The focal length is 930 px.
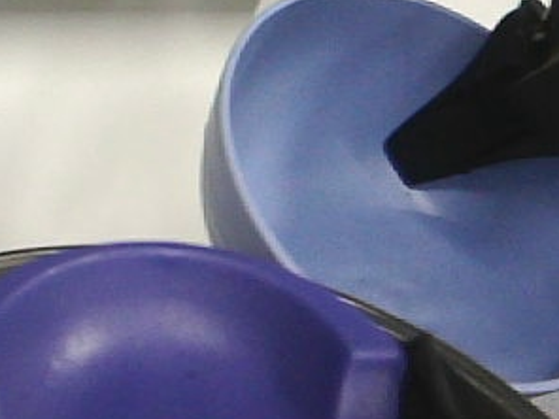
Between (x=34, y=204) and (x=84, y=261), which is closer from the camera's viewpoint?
(x=84, y=261)

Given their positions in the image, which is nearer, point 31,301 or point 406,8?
point 31,301

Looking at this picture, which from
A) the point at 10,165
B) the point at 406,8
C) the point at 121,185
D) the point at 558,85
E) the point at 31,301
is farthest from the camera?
the point at 121,185

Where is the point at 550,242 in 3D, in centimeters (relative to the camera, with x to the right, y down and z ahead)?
(8.8, 1.0, 32.0)

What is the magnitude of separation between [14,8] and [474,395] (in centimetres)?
42.2

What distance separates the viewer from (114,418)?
0.103 metres

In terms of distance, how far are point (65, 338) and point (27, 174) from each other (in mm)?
417

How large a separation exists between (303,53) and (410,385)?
22.0cm

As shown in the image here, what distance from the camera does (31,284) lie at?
0.105 m

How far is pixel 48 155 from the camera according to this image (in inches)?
20.10

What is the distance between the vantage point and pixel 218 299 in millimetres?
114

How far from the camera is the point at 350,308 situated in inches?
4.45

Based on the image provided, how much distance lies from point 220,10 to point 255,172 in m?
0.263

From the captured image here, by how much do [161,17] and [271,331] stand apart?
0.440m

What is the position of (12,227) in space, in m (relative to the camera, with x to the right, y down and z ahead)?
(-0.149, 0.011, 0.511)

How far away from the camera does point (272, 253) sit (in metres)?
0.250

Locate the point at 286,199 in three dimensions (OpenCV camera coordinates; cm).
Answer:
(0.2, -0.4, 32.5)

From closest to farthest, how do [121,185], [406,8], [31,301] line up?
1. [31,301]
2. [406,8]
3. [121,185]

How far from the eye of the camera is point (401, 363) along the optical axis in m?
0.105

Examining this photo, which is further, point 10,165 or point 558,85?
point 10,165

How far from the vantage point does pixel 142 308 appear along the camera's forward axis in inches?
4.41

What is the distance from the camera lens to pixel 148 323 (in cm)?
11.1

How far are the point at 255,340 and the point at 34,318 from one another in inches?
1.02
